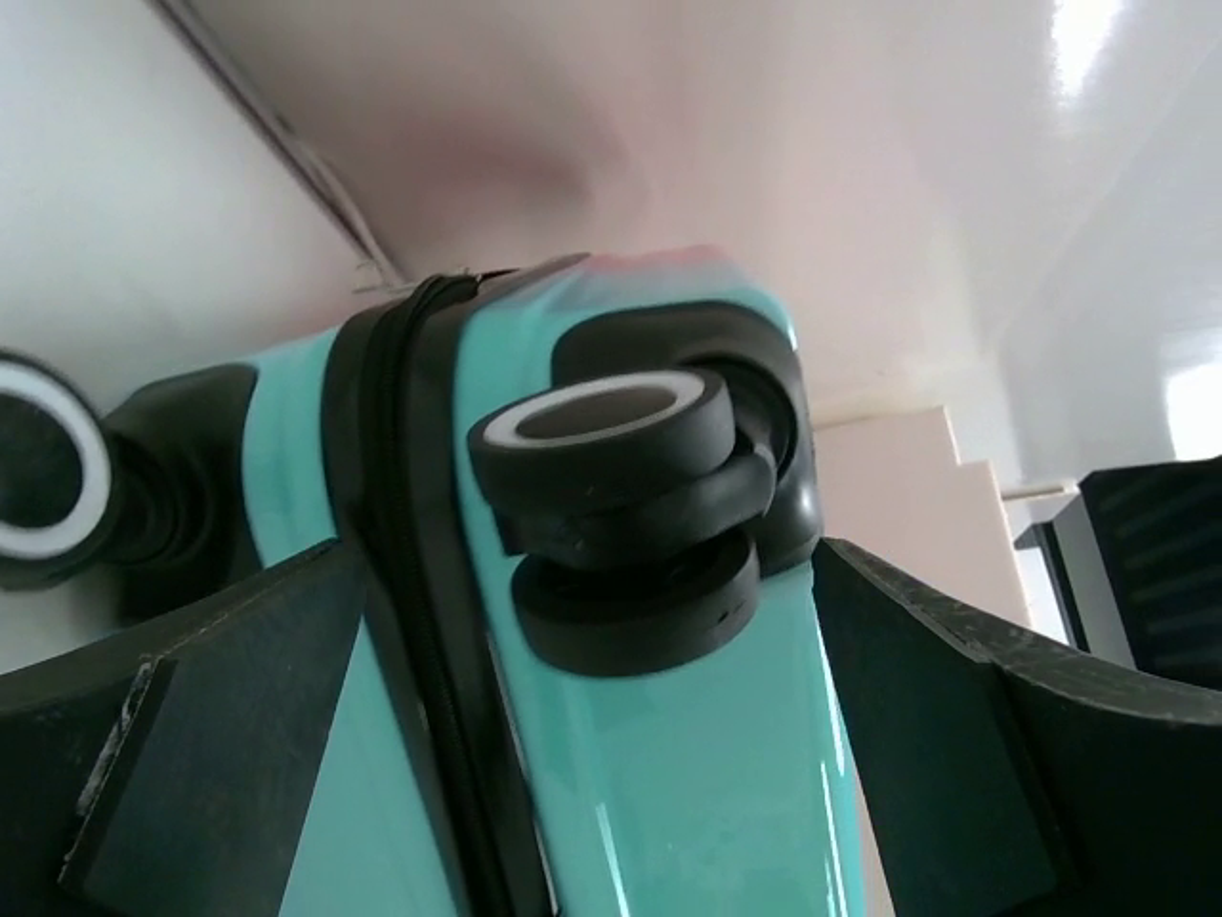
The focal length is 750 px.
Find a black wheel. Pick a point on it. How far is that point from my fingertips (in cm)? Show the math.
Where the fingertips would meet: pixel (586, 550), depth ≈ 14.9 cm
Black wheel: pixel (646, 619), depth ≈ 14.6 cm
Forward = object depth - fingertip depth = 14.6 - 14.9 = -0.3 cm
Right of the fingertips ≈ 1.2 cm
Down from the fingertips ≈ 1.3 cm
Distance = √(forward² + right² + down²) = √((-0.3)² + 1.2² + 1.3²) = 1.8 cm
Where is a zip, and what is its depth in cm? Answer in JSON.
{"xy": [392, 339], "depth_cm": 22.0}
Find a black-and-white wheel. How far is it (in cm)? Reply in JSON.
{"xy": [58, 476], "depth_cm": 18.5}
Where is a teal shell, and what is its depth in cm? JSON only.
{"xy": [694, 784], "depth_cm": 21.1}
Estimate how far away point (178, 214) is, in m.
0.31
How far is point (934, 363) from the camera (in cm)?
88.5
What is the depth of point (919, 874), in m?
0.10
